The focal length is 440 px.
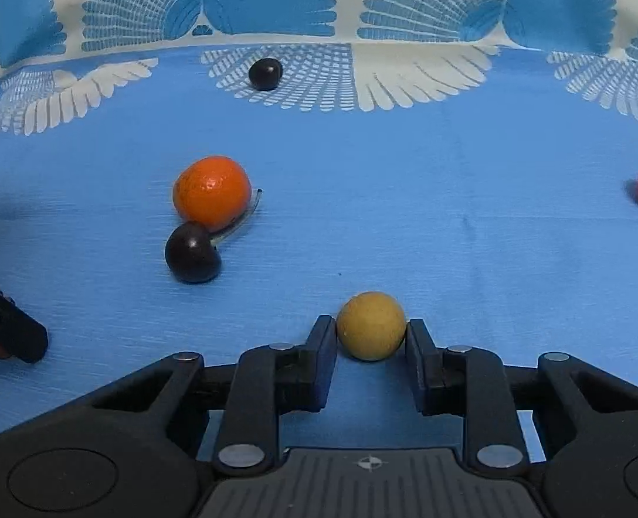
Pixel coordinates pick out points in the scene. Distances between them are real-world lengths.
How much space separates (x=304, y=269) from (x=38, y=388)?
0.13 meters

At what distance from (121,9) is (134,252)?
31.9 cm

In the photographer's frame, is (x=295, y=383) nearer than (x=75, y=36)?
Yes

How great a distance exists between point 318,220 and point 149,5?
329mm

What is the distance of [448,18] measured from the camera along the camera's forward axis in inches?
14.21

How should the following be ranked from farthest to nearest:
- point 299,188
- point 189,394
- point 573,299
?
point 299,188, point 573,299, point 189,394

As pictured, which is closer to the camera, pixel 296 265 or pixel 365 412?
pixel 365 412

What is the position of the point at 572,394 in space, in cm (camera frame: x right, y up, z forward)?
(4.6, -2.6, 6.9)

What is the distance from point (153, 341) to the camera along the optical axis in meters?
0.17

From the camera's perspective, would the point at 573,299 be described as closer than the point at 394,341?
No

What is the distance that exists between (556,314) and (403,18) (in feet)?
1.07

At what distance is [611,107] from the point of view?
0.927 feet

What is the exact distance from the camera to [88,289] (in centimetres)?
19.0

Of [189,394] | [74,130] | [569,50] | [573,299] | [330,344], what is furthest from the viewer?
[569,50]

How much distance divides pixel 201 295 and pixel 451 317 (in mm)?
104

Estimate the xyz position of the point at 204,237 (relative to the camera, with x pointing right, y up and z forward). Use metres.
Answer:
(-0.050, 0.009, 0.187)

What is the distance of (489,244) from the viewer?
0.19 m

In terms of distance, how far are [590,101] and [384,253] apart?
246 mm

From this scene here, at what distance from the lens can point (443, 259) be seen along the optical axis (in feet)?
0.62

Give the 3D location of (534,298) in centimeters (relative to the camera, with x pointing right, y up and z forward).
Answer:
(8.9, -1.8, 16.8)

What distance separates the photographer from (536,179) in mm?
224

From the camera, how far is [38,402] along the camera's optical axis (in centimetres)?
14.7

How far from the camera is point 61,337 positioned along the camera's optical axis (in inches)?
6.69
